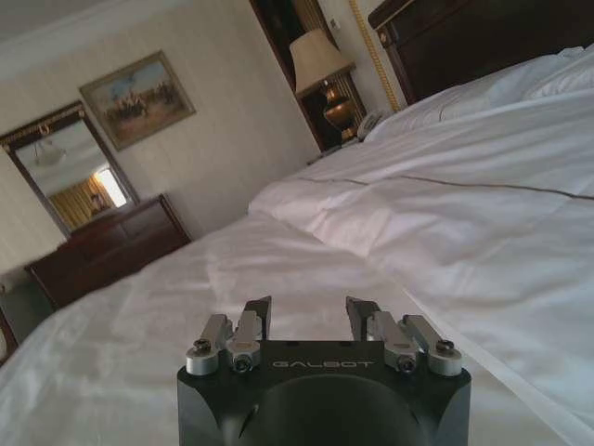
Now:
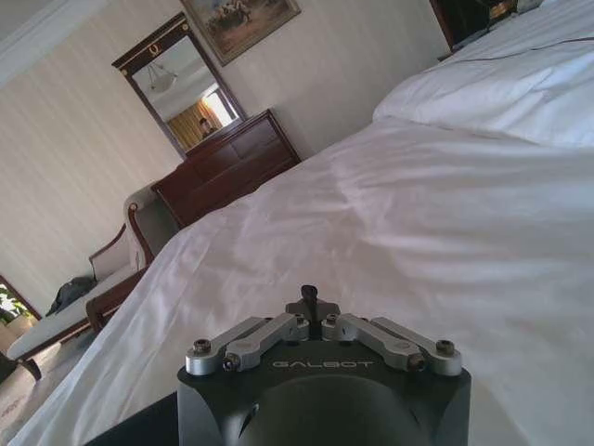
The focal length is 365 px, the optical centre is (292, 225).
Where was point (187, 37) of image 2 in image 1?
[82, 122]
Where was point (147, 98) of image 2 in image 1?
[29, 173]
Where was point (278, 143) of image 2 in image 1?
[169, 225]
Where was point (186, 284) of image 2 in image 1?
[61, 359]
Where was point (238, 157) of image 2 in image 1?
[127, 238]
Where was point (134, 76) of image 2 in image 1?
[17, 152]
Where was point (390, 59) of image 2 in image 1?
[273, 157]
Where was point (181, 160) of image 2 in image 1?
[64, 239]
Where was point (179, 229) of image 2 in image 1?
[53, 310]
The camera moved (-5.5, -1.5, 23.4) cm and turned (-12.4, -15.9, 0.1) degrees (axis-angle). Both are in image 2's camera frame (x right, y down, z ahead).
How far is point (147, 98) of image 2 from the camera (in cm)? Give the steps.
Same point in image 1: (29, 173)
Lens distortion: small
Without the rotation = (29, 173) rotated by (12.4, 15.9, -0.1) degrees = (151, 102)
Parallax in x = 151 - 147 = 4 px, too small to triangulate
Estimated depth ~ 319.6 cm
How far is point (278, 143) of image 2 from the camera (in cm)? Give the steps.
Same point in image 1: (169, 225)
Lens distortion: small
Without the rotation = (169, 225) rotated by (12.4, 15.9, -0.1) degrees = (273, 146)
Parallax in x = 273 - 278 = -5 px, too small to triangulate
Estimated depth ~ 290.8 cm
